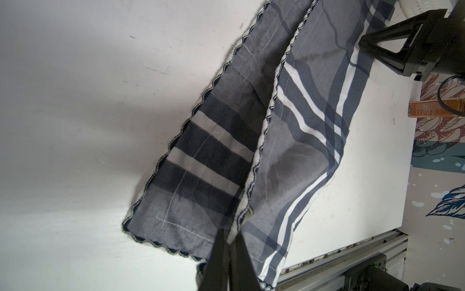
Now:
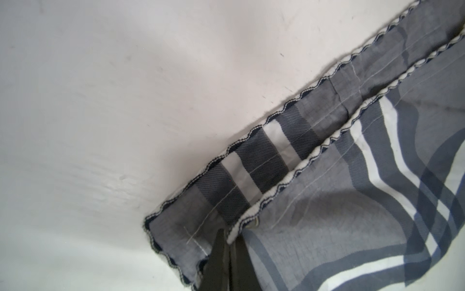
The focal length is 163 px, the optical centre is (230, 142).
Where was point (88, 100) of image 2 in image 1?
out of view
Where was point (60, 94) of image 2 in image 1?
out of view
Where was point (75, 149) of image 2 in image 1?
out of view
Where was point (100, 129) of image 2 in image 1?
out of view
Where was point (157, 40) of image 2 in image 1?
out of view
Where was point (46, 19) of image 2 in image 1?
out of view
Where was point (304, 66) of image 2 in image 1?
[159, 44]
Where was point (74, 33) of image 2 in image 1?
out of view
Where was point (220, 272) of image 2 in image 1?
on the gripper
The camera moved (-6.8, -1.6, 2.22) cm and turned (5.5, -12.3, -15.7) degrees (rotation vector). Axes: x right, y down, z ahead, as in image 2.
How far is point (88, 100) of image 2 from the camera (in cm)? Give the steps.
Match in image 1: out of view, so can't triangulate
Depth ≈ 9.7 cm
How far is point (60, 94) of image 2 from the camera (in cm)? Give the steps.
Match in image 1: out of view, so can't triangulate
Depth ≈ 9.3 cm
